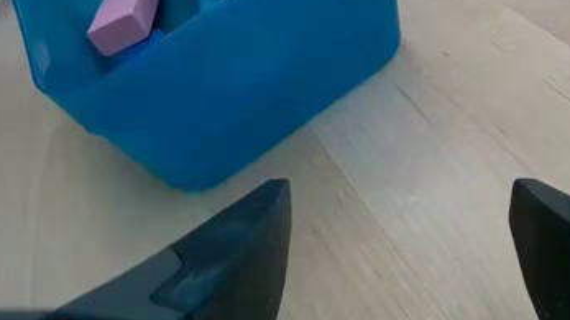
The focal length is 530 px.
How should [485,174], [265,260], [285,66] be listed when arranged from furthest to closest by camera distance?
[285,66] > [485,174] > [265,260]

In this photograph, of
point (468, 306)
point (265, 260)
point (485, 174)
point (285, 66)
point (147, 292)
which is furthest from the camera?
point (285, 66)

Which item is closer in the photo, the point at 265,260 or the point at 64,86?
the point at 265,260

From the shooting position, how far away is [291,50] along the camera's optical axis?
0.598 feet

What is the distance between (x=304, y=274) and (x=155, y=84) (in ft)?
0.247

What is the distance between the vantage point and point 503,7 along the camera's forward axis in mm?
206

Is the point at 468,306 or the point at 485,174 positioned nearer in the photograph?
the point at 468,306

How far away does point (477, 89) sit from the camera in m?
0.187

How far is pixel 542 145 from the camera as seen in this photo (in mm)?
162

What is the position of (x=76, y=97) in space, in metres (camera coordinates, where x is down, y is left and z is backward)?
(-0.019, 0.060, -0.164)

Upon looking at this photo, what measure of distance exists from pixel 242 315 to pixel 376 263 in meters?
0.093

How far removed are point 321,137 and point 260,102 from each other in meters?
0.028

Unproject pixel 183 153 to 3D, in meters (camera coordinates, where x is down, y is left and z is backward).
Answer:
(-0.003, 0.035, -0.192)

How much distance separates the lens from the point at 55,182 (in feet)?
0.832

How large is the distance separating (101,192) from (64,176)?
0.028 m

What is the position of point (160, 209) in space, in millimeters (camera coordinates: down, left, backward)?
(19, 47, -217)

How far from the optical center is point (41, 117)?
0.293m

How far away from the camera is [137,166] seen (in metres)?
0.238

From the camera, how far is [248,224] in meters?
0.084

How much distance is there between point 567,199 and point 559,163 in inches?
3.06

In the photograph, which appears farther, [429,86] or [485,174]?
[429,86]

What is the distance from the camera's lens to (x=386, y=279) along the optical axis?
0.521 feet

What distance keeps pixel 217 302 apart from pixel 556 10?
185 millimetres
